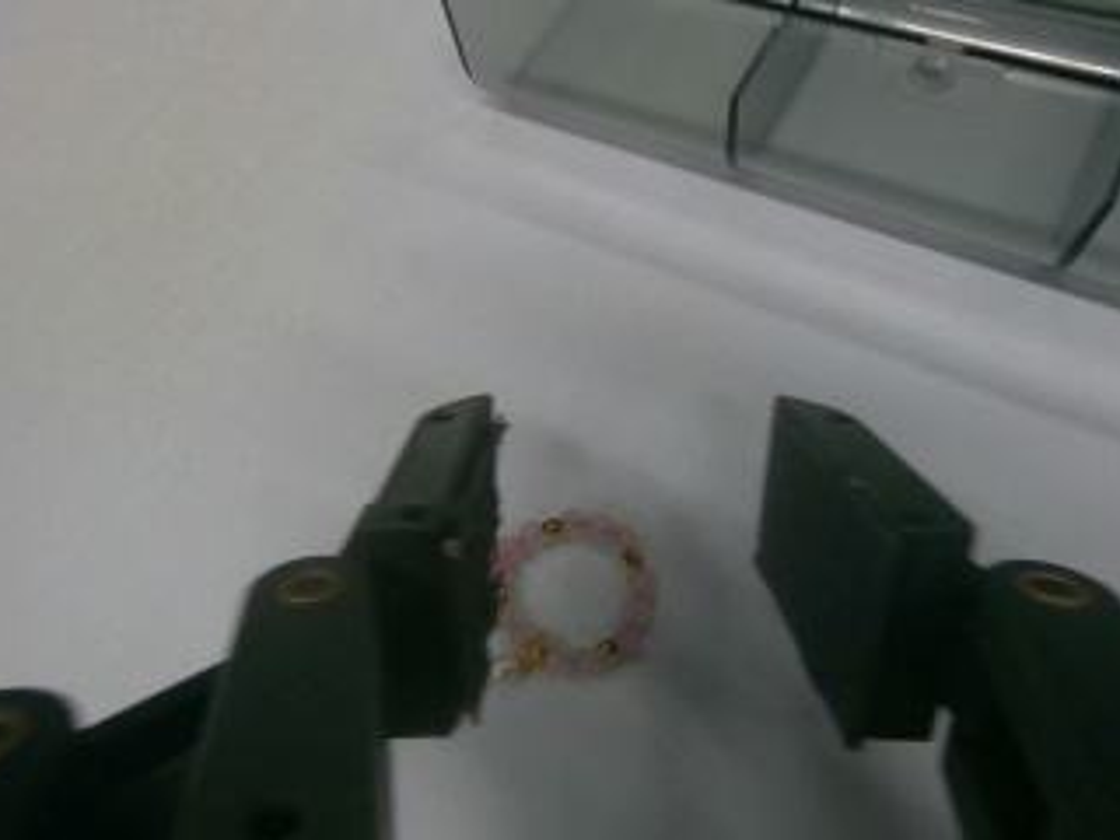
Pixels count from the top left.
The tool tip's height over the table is 2 cm.
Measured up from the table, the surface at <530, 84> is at 0 cm.
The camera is 12 cm above the table.
